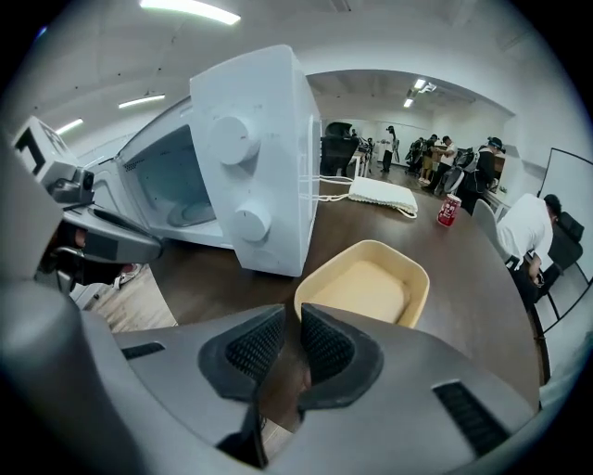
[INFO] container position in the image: (366, 284)
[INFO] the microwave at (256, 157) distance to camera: 101 mm.
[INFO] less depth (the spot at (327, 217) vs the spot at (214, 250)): The spot at (214, 250).
